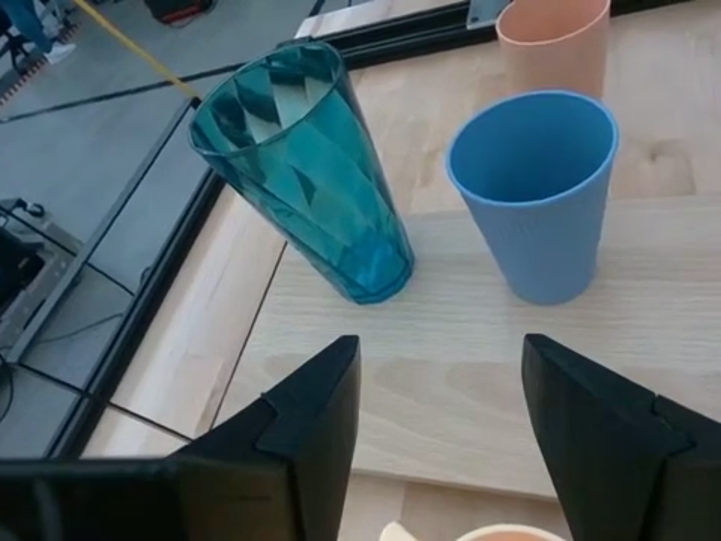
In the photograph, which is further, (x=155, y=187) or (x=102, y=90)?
(x=102, y=90)

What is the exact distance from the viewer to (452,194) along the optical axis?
444mm

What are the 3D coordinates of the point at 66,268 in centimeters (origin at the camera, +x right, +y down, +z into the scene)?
(-124.4, -0.9, 216.0)

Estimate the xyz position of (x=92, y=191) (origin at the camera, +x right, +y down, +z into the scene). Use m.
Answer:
(-1.405, -0.415, 2.667)

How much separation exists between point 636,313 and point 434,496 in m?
0.163

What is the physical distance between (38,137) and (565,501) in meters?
4.142

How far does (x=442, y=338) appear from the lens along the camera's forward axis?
1.015ft

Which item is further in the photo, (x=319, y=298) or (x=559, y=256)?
(x=319, y=298)

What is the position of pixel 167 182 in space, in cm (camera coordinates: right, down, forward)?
(-92.7, -42.5, 242.8)

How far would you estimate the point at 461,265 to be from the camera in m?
0.338

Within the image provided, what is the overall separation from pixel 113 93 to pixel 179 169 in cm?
145.0

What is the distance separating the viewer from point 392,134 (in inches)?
21.09

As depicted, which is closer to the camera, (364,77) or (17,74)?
(364,77)

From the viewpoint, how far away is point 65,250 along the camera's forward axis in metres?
2.204

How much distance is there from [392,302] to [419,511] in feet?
0.442

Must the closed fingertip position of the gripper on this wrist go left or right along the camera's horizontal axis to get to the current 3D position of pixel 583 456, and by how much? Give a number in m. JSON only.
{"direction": "right", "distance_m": 0.017}

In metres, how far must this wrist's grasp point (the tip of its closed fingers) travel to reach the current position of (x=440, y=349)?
0.201

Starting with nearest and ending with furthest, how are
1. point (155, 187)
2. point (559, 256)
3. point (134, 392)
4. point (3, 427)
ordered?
1. point (559, 256)
2. point (134, 392)
3. point (3, 427)
4. point (155, 187)

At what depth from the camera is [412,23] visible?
64.1 cm

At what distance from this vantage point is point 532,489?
0.774 ft

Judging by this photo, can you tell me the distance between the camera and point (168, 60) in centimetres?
343.4

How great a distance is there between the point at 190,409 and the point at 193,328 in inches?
3.37

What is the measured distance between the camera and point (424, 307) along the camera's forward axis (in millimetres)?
330

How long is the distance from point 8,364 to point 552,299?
2.198 metres

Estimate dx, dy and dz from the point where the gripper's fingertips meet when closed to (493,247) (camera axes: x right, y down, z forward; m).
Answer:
(0.054, -0.033, 0.151)

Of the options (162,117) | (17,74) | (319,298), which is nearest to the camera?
(319,298)

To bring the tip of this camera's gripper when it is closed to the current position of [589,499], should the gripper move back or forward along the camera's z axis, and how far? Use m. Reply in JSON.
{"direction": "back", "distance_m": 0.034}
